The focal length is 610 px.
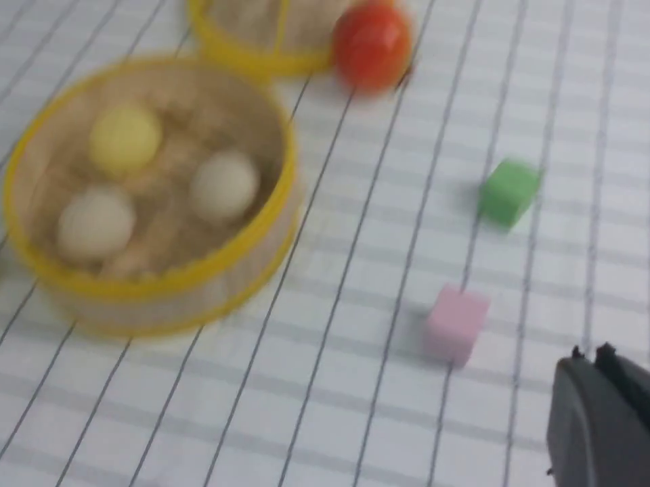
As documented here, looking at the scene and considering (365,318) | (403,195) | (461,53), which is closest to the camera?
(365,318)

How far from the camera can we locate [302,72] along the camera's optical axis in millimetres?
643

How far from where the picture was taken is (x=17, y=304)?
50.7 centimetres

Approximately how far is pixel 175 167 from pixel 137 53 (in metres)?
0.230

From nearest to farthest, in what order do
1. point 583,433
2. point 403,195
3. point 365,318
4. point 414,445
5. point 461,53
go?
1. point 583,433
2. point 414,445
3. point 365,318
4. point 403,195
5. point 461,53

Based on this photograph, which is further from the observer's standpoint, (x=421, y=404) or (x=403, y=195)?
(x=403, y=195)

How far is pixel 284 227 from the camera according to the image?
1.612 feet

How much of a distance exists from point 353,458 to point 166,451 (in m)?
0.129

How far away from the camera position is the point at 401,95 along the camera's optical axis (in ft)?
2.106

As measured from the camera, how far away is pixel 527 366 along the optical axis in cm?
45.1

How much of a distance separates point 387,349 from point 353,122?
0.837ft

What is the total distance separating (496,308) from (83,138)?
1.217ft

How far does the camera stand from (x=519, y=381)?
0.444 meters

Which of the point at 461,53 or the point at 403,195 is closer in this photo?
the point at 403,195

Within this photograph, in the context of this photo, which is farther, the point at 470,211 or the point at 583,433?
the point at 470,211

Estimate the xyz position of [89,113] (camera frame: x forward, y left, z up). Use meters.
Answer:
(0.529, 0.197, 0.109)

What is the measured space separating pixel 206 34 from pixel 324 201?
0.778ft

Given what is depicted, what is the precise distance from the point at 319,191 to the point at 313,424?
0.223 meters

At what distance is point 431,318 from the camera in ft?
1.454

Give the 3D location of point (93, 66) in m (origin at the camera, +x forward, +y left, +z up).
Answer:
(0.684, 0.250, 0.192)

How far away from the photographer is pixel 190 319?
46.0 centimetres

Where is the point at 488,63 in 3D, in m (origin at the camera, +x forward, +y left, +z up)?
(0.662, -0.176, 0.195)

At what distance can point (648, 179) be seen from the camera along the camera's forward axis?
1.823ft
